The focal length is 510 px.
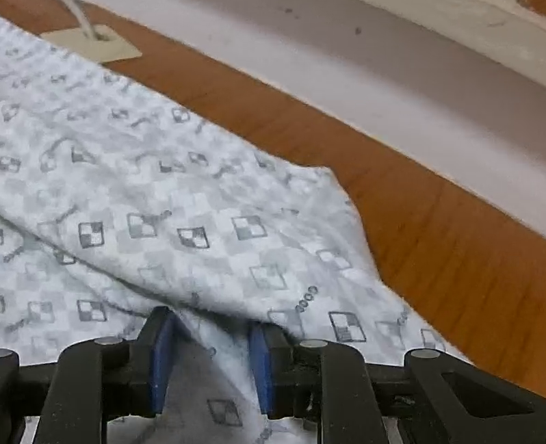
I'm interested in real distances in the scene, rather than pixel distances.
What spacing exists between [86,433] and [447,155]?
27.3 cm

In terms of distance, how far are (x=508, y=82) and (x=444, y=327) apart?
140 millimetres

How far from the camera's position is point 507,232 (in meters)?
0.273

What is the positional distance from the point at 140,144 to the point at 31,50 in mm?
129

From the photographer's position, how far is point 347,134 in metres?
0.312

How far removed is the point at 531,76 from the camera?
21.3 cm

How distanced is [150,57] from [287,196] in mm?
181

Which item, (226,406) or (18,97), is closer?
(226,406)

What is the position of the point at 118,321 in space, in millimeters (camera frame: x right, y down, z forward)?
(-50, 32, 159)

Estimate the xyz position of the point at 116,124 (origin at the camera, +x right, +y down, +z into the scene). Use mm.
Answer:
(-80, -51, 253)

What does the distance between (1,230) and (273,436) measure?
5.10 inches

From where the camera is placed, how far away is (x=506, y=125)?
0.266 meters

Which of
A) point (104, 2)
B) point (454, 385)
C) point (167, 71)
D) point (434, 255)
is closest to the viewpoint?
point (454, 385)

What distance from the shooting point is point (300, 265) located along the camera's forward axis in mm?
152

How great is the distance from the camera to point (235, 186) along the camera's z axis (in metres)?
0.231

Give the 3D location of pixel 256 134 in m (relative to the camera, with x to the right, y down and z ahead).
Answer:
(-0.009, -0.050, 0.291)

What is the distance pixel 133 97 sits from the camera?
0.896 ft

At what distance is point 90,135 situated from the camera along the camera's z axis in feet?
0.756

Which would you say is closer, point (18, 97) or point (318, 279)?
point (318, 279)

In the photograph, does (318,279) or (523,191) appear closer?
(318,279)

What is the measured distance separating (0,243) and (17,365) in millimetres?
108

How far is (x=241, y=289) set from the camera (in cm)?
14.6

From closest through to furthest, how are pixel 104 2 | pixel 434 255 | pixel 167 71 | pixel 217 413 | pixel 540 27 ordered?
pixel 217 413 < pixel 540 27 < pixel 434 255 < pixel 167 71 < pixel 104 2
